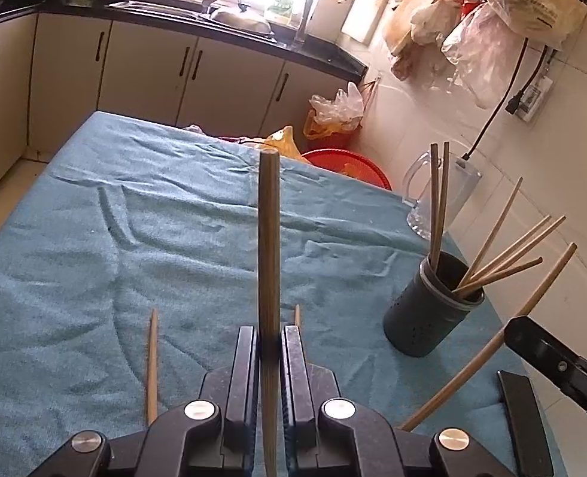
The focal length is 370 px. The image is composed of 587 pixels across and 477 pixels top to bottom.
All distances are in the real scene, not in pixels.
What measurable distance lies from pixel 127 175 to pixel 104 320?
23.7cm

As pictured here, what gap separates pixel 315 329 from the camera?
37.7 cm

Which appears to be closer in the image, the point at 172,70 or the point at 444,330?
the point at 444,330

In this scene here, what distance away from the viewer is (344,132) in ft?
4.542

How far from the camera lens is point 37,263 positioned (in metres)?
0.289

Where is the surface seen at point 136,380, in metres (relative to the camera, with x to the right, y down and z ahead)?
(-0.121, 0.112, 0.253)

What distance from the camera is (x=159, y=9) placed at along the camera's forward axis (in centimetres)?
136.0

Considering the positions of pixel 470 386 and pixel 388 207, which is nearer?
pixel 470 386

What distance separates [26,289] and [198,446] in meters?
0.289

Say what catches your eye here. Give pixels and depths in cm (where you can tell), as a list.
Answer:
- clear pitcher (460, 193)
- wooden chopstick (269, 232): 11.5 cm
- red basin (347, 164): 110.8 cm
- dark grey holder (430, 320): 36.7 cm

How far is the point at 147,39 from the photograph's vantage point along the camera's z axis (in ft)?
4.043

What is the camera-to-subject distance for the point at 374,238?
0.561 meters

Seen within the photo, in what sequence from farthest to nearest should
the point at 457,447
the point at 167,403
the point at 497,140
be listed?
the point at 497,140
the point at 167,403
the point at 457,447

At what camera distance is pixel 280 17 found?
5.737 feet

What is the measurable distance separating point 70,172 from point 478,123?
0.879 m

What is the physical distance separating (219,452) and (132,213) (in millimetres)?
378

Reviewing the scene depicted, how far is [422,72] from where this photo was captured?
1.063 m

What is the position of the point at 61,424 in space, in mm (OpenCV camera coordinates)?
(-161, 132, 197)
